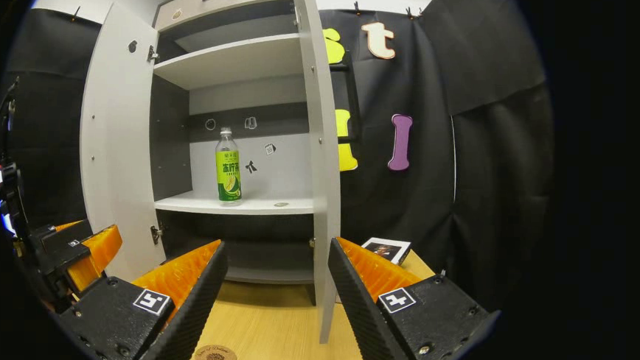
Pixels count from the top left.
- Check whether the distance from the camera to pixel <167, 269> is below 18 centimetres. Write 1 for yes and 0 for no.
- 1
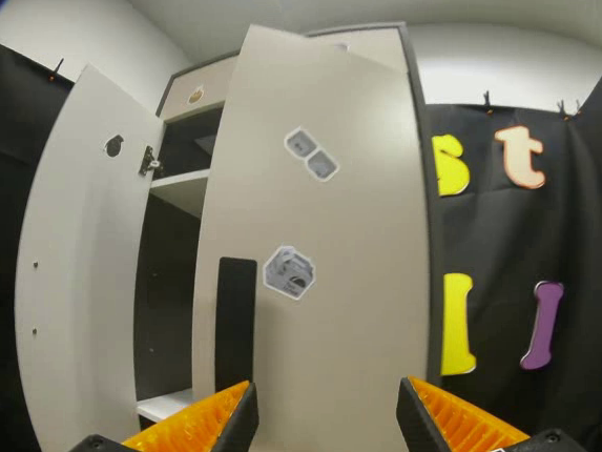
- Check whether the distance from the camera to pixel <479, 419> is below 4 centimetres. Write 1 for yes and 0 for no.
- 0
